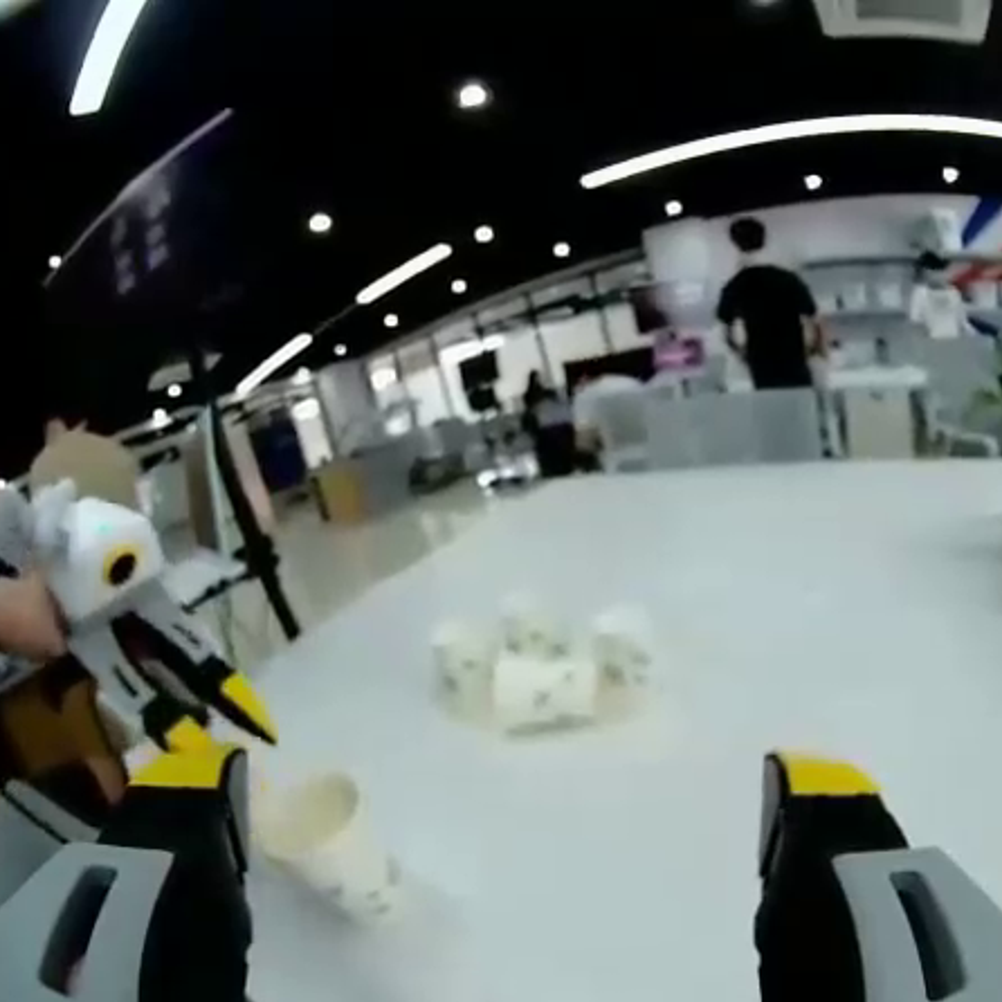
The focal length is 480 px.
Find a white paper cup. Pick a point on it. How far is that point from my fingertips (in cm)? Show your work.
Where the fingertips would meet: at (541, 741), depth: about 12.8 cm
White paper cup: at (533, 630), depth: about 43.1 cm
Forward = object depth - fingertip depth = 43.1 - 12.8 = 30.3 cm
Right of the fingertips: about 1.8 cm
Down from the fingertips: about 2.1 cm
Total distance = sqrt(forward^2 + right^2 + down^2) = sqrt(30.3^2 + 1.8^2 + 2.1^2) = 30.4 cm
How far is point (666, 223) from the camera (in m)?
4.07
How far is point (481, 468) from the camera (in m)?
5.69
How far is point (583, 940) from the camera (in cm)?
19.8
